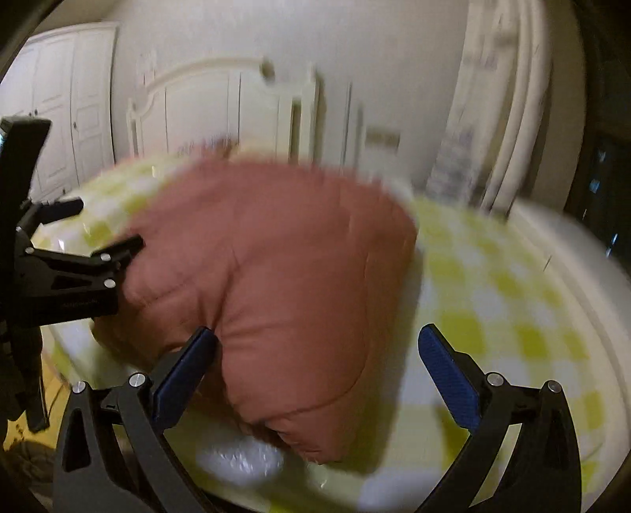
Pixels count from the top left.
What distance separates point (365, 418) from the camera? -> 160 millimetres or so.
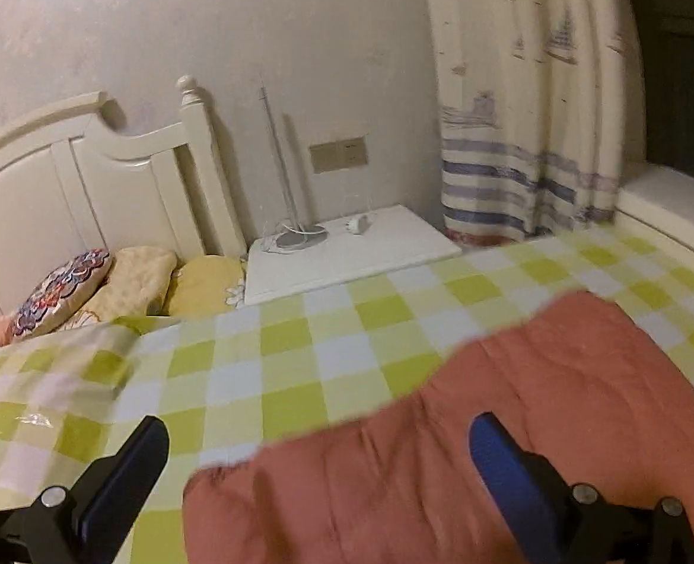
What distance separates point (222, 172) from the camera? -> 1022 millimetres or so.
